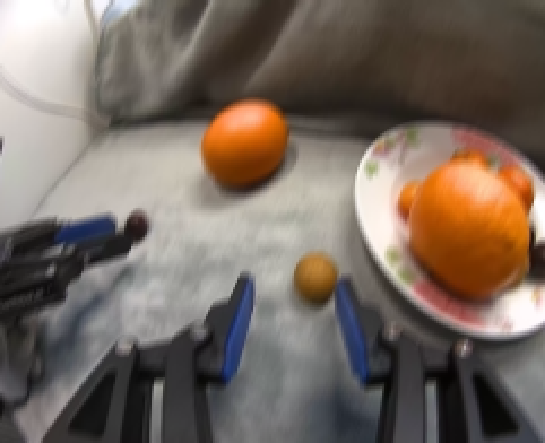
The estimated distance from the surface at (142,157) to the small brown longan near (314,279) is 25.8 cm.
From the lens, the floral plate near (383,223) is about 13.6 cm away.
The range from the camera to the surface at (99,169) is 28.5 cm.
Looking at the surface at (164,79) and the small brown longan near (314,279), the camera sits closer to the small brown longan near (314,279).
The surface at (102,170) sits 28.0 cm from the camera.
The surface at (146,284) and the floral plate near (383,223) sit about 16.5 cm from each other.
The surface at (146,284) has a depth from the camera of 16.3 cm.
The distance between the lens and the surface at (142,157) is 27.3 cm.
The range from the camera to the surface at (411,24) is 11.7 cm.
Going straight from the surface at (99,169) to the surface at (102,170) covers 1.4 cm.
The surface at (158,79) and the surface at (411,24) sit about 28.4 cm from each other.
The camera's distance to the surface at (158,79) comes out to 25.8 cm.
